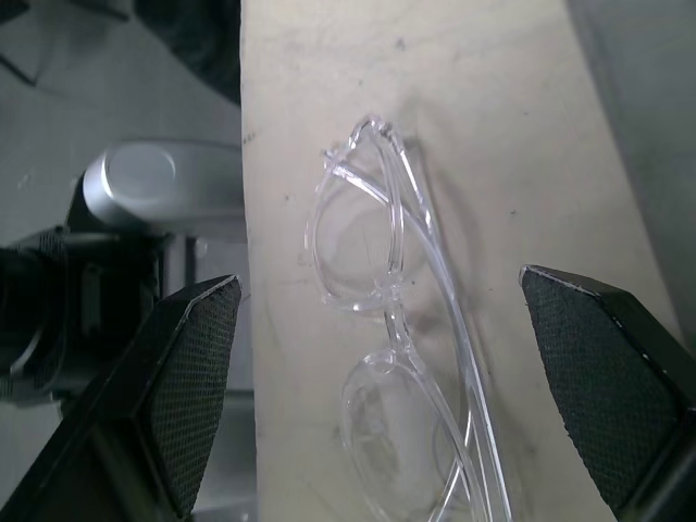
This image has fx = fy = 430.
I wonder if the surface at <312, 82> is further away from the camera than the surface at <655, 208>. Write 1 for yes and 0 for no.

1

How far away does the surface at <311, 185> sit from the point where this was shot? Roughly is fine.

I'd say 16 cm.

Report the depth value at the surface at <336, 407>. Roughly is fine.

The camera is 14 cm from the surface at <336, 407>.

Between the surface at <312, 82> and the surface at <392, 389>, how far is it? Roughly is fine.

That's roughly 12 cm.

